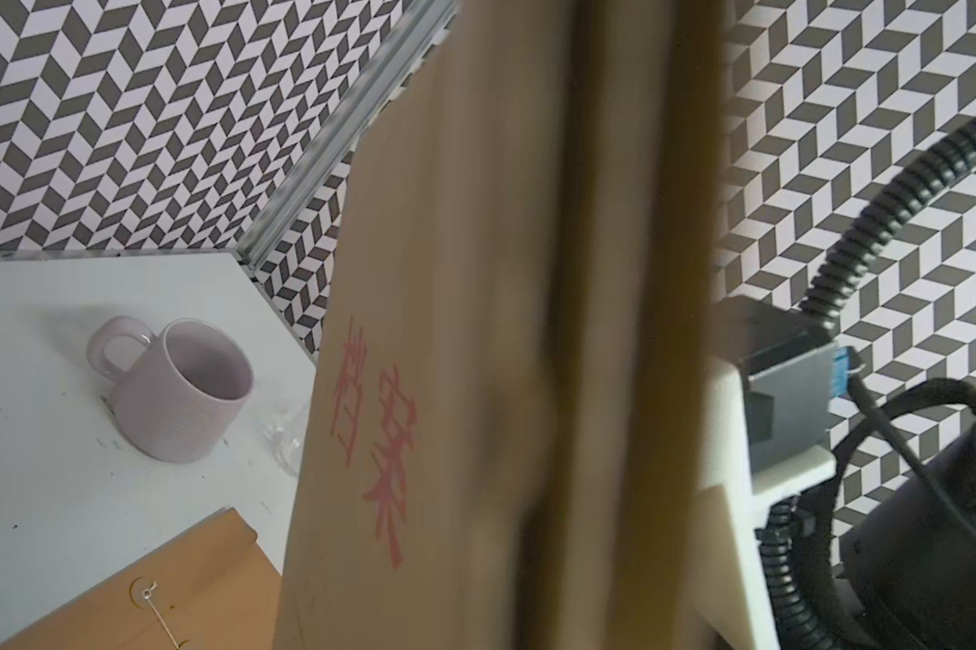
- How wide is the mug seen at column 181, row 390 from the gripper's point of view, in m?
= 0.149
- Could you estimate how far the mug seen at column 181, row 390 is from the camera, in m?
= 0.518
